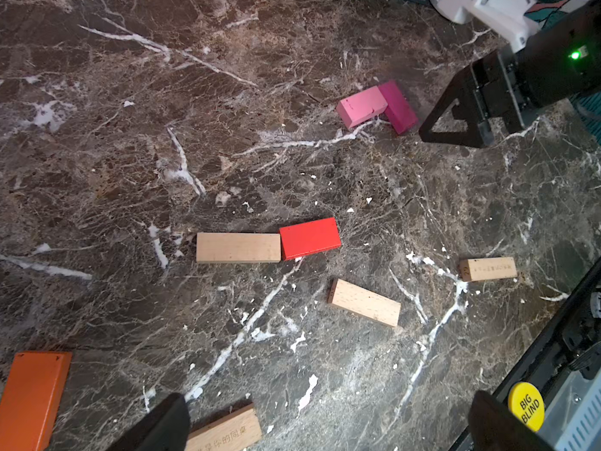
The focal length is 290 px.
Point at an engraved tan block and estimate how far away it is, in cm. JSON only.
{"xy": [220, 439], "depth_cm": 23.0}
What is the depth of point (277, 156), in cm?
31.5
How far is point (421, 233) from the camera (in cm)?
35.3
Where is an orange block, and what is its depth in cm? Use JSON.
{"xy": [28, 404], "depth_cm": 19.9}
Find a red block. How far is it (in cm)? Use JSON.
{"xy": [310, 237], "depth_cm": 29.1}
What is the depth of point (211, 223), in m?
0.28
